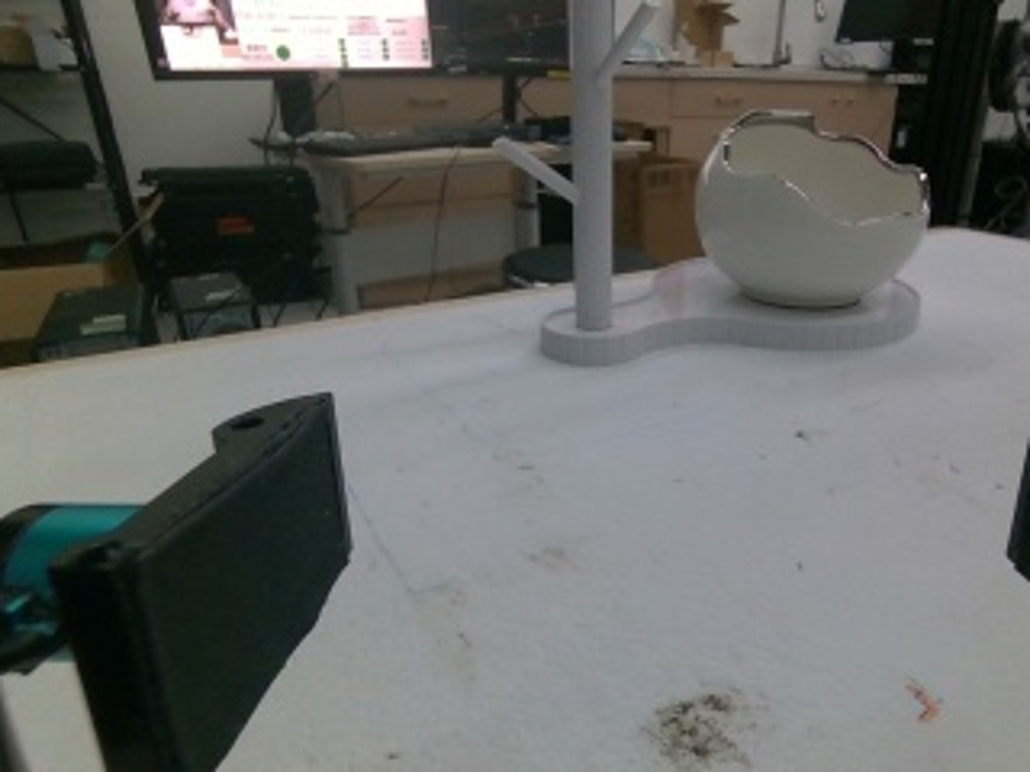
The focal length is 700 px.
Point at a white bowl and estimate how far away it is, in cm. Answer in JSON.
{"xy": [815, 210], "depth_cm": 36.3}
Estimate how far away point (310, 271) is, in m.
2.60
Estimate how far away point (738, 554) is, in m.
0.22
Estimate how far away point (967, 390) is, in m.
0.34
